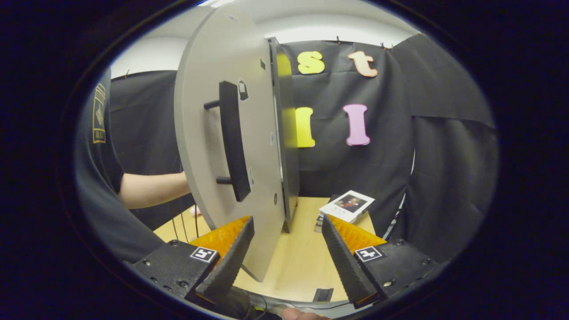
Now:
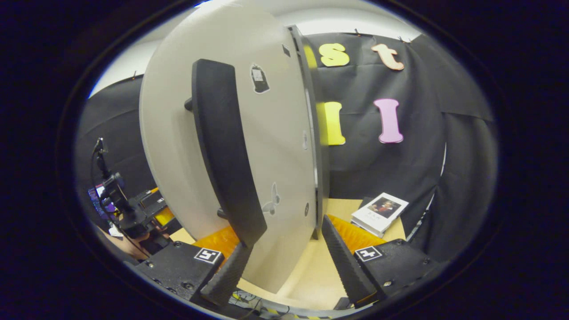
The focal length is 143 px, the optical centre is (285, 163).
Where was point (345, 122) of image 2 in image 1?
[315, 126]
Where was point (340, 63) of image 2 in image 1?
[315, 71]
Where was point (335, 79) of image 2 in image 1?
[309, 86]
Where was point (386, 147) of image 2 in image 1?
[353, 149]
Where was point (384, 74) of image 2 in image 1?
[355, 81]
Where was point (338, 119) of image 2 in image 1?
[309, 124]
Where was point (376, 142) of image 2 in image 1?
[343, 144]
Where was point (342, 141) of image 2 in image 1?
[312, 144]
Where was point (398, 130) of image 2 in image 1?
[365, 133]
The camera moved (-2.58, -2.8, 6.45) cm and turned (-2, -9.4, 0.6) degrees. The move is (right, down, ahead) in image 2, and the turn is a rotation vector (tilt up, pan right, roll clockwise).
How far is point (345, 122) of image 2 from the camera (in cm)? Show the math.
Same point in image 1: (315, 126)
Lens distortion: too large to triangulate
Estimated depth ≈ 71.7 cm
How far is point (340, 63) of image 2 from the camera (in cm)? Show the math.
Same point in image 1: (315, 71)
Lens distortion: too large to triangulate
Estimated depth ≈ 59.0 cm
